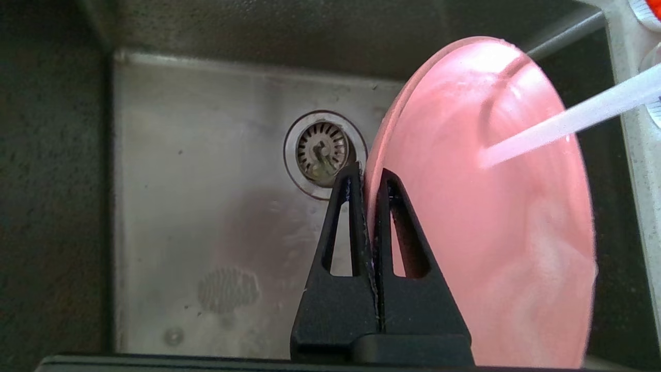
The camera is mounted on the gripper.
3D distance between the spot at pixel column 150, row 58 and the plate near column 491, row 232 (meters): 0.329
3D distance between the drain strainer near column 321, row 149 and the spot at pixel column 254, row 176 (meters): 0.086
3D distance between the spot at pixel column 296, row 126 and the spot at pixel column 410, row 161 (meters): 0.235
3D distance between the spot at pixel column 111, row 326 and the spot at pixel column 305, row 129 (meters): 0.277
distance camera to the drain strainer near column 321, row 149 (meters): 0.401
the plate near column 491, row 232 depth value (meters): 0.205
